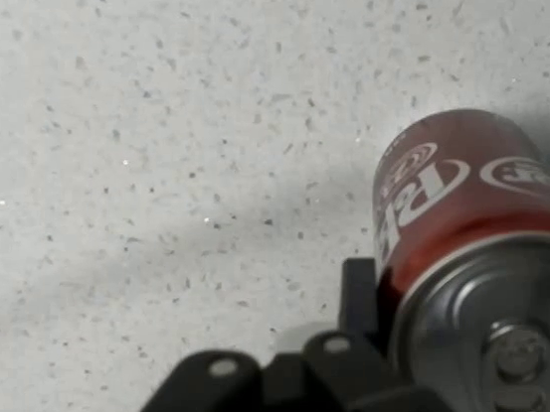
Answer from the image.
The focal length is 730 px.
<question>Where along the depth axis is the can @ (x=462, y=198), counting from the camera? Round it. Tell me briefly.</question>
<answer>It's 15cm away.</answer>
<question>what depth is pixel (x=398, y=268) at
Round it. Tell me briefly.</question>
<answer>15cm or so.</answer>
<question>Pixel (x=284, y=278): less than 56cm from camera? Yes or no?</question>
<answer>yes</answer>
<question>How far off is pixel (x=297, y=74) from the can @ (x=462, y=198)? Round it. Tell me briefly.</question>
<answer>Best guess: 9cm.</answer>
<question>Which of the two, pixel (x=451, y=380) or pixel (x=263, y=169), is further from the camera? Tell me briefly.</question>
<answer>The more distant is pixel (x=263, y=169).</answer>
